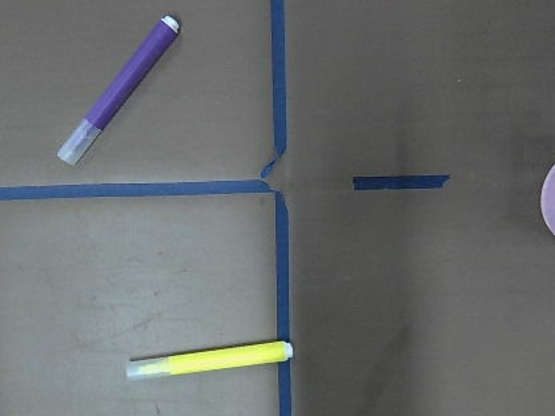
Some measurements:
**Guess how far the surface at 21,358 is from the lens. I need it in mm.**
about 484 mm

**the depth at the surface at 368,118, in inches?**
about 18.7 in

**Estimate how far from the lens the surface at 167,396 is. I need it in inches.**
about 19.3 in

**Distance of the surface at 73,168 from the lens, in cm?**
about 47.2 cm

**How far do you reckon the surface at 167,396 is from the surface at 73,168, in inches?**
about 7.7 in

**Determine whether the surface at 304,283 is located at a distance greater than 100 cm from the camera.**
nope

